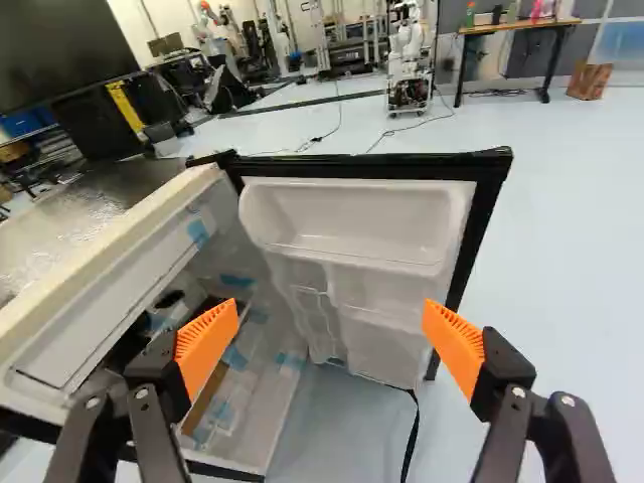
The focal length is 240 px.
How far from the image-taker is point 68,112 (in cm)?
277.3

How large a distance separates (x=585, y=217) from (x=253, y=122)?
4134 millimetres

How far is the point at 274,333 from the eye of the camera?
86.2 centimetres

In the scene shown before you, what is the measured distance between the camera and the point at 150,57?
16.353ft

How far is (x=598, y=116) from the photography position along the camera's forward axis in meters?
2.111

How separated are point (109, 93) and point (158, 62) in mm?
2879

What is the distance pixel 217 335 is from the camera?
0.152m

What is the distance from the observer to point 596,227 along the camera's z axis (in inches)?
47.71

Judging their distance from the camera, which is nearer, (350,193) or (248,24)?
(350,193)

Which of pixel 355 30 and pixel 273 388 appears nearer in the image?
pixel 273 388

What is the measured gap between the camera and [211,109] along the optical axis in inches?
182.49

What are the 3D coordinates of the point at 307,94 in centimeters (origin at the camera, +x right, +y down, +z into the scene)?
(-47.7, -304.8, 460.9)

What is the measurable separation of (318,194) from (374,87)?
4.663 m

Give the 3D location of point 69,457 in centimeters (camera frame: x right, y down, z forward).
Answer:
(-8.9, 7.0, 7.6)

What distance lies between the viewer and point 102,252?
0.289 m

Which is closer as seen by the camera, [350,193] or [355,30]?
[350,193]

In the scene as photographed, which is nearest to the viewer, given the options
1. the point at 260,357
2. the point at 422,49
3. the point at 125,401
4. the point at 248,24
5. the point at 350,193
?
the point at 125,401

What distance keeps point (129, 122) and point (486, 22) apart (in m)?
4.732

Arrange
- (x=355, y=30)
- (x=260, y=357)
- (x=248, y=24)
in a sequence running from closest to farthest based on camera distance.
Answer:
(x=260, y=357) → (x=355, y=30) → (x=248, y=24)

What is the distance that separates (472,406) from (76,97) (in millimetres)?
4515

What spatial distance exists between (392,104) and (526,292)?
2.694m

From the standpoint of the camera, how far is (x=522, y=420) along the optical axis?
0.092 metres

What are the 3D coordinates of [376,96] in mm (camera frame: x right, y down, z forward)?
(705, -2458, 3766)
